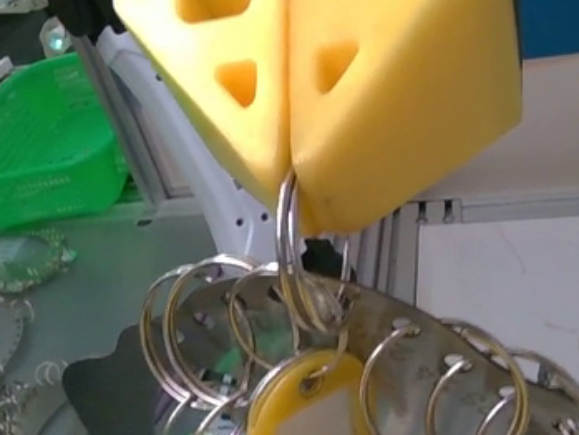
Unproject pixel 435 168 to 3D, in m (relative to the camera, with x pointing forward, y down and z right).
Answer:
(0.085, -0.006, 0.019)

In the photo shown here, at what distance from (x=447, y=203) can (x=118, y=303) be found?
388 millimetres

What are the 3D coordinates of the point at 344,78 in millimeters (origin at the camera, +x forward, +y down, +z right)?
(72, -15, 6)

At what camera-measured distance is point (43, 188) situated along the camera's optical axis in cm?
82.8

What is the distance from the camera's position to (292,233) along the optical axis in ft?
0.25

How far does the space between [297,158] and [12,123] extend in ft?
3.49

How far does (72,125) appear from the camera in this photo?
1107 millimetres

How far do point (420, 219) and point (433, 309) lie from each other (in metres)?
0.15

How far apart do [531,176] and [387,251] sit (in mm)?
211

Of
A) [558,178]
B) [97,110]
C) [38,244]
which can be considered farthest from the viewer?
[97,110]

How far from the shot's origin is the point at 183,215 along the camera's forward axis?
0.82 m

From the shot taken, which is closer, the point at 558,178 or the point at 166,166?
the point at 558,178

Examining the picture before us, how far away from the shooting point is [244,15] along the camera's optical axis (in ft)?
0.26

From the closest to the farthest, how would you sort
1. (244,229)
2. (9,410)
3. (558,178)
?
(244,229) → (9,410) → (558,178)

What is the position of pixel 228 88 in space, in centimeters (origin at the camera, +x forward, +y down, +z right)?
(8.0, -1.5, -0.7)

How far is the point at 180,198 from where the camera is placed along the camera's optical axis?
85.0 centimetres

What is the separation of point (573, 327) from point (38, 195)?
2.108ft

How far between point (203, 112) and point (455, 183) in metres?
0.73

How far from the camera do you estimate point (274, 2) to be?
78 millimetres

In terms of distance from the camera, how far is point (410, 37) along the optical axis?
0.07 m

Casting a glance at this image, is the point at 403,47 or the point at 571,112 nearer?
the point at 403,47

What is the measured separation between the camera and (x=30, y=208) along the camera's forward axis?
854mm

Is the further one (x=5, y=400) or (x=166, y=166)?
(x=166, y=166)
